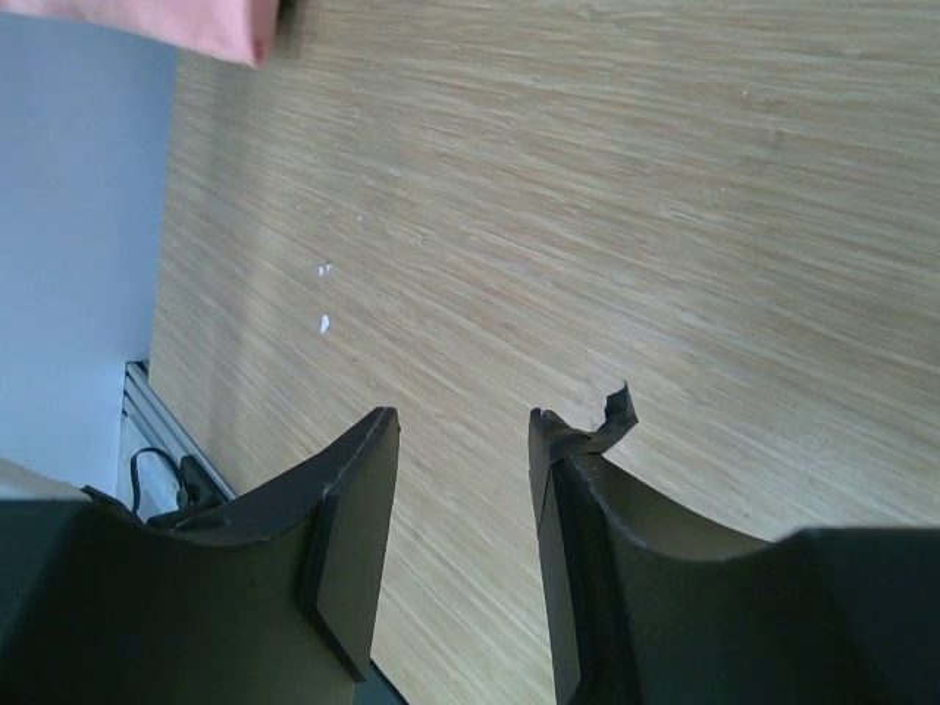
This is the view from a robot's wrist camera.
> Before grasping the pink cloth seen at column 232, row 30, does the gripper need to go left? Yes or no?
yes
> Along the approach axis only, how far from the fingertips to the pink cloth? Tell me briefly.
Close to 15 inches.
